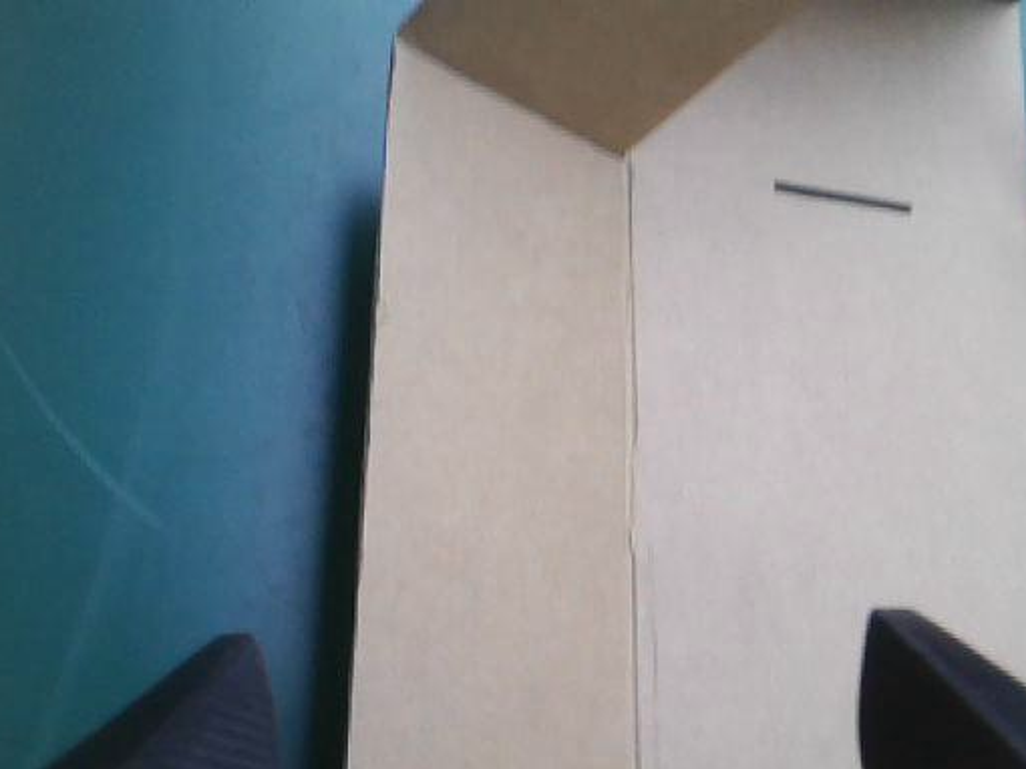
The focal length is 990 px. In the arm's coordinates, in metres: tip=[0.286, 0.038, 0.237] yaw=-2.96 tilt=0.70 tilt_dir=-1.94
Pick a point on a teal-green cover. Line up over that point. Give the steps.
Teal-green cover: pixel (121, 302)
Where the gripper would land: (313, 678)
Gap right in the image ≈ -0.053 m
Gap up in the image ≈ 0.105 m
Image right, in the arm's axes = (cos(yaw), sin(yaw)) = (cos(-2.96), sin(-2.96)) = (-0.984, -0.181)
Image up, in the arm's axes = (-sin(yaw), cos(yaw)) = (0.181, -0.984)
Move = gap right * image right + gap up * image up = -0.053 * (-0.984, -0.181) + 0.105 * (0.181, -0.984) = (0.071, -0.094) m
Target = tip + move = (0.286, 0.038) + (0.071, -0.094) = (0.357, -0.056) m
Length of the move = sqrt(0.071^2 + (-0.094)^2) = 0.118 m
Lined up already (within 0.02 m)? 0.118 >= 0.02, so no
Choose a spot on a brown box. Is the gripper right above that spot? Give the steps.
Brown box: pixel (763, 506)
Where the gripper would land: (313, 678)
Gap right in the image ≈ 0.148 m
Gap up in the image ≈ 0.052 m
Image right, in the arm's axes = (cos(yaw), sin(yaw)) = (cos(-2.96), sin(-2.96)) = (-0.984, -0.181)
Image up, in the arm's axes = (-sin(yaw), cos(yaw)) = (0.181, -0.984)
Move = gap right * image right + gap up * image up = 0.148 * (-0.984, -0.181) + 0.052 * (0.181, -0.984) = (-0.136, -0.078) m
Target = tip + move = (0.286, 0.038) + (-0.136, -0.078) = (0.150, -0.040) m
Length of the move = sqrt((-0.136)^2 + (-0.078)^2) = 0.157 m
Lined up (within 0.02 m)? 0.157 >= 0.02, so no
